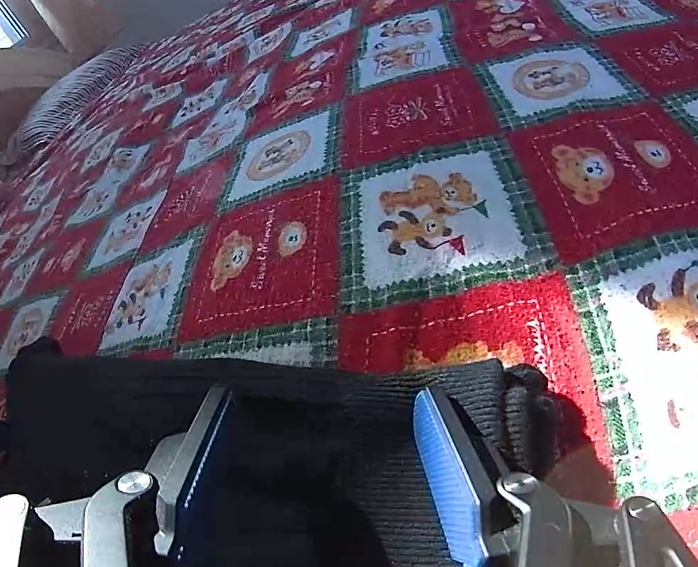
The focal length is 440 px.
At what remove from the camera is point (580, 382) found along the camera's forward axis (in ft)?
0.412

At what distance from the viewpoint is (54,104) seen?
1063 mm

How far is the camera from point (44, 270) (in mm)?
384

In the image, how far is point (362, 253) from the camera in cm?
20.4

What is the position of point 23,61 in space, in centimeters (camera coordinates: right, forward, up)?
(-124.3, 119.0, 86.8)

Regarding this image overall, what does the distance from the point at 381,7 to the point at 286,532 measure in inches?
19.30

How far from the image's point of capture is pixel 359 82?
32.8 cm

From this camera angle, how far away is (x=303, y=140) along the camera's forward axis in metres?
0.298

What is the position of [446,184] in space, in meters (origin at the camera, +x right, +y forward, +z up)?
(0.048, 0.210, 0.049)

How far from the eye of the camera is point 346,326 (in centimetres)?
18.1

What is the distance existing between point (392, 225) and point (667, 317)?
12.8 centimetres

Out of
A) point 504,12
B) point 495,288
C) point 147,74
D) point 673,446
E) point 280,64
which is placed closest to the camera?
point 673,446

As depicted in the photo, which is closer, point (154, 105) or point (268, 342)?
point (268, 342)

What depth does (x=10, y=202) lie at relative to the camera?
2.457 feet

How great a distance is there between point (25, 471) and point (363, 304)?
8.13 inches

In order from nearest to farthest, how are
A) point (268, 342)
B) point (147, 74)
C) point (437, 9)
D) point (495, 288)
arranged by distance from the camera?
point (495, 288), point (268, 342), point (437, 9), point (147, 74)

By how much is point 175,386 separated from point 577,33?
1.142 feet

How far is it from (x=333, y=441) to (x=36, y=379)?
0.173 m

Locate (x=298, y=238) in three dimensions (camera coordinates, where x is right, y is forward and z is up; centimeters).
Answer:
(-2.6, 22.9, 2.3)

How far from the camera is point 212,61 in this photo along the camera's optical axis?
2.026ft

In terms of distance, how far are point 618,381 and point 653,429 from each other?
20 mm

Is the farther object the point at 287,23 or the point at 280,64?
the point at 287,23
